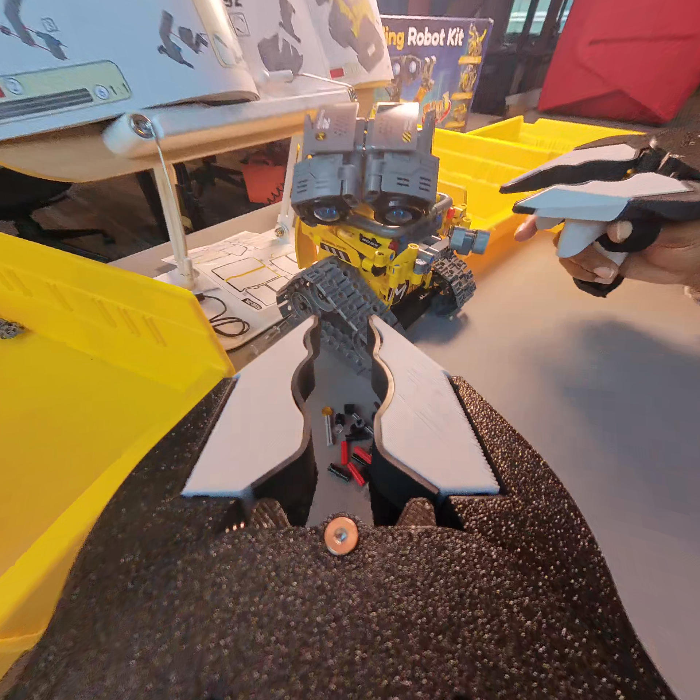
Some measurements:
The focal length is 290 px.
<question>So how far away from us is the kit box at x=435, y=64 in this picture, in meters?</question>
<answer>0.488</answer>
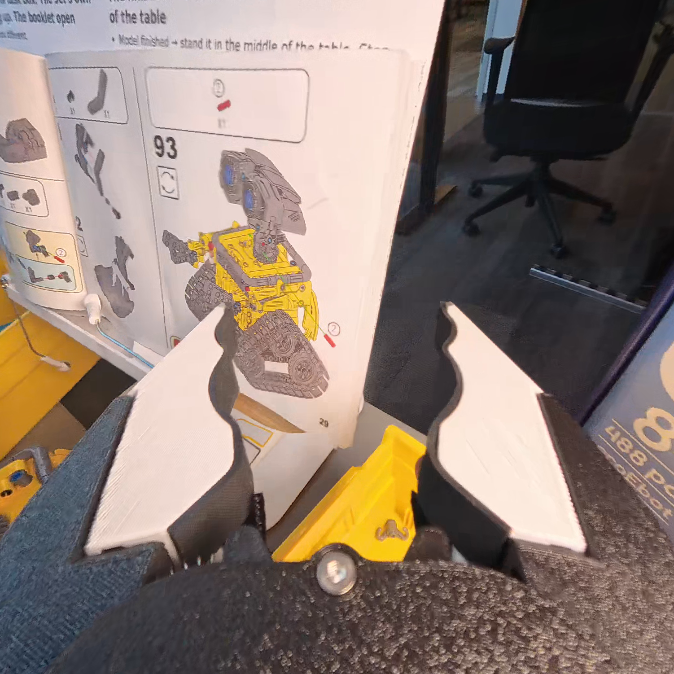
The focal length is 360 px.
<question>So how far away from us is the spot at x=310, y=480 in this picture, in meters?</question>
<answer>0.302</answer>
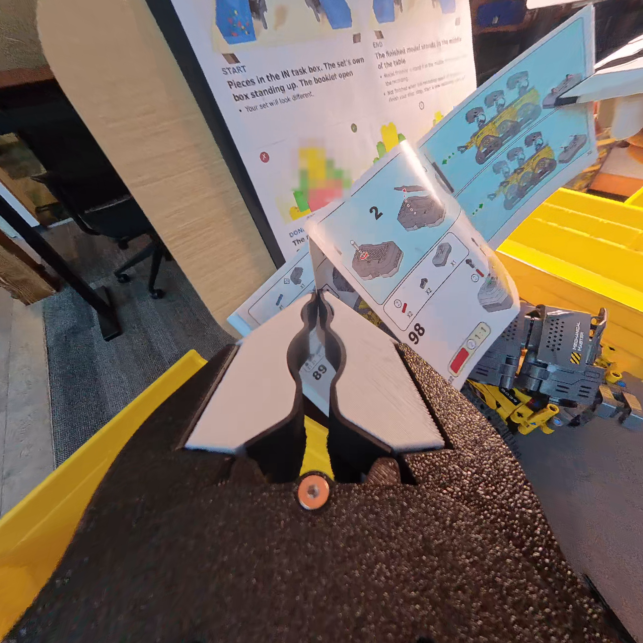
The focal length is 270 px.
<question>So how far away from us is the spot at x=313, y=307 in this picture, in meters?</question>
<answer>0.126</answer>
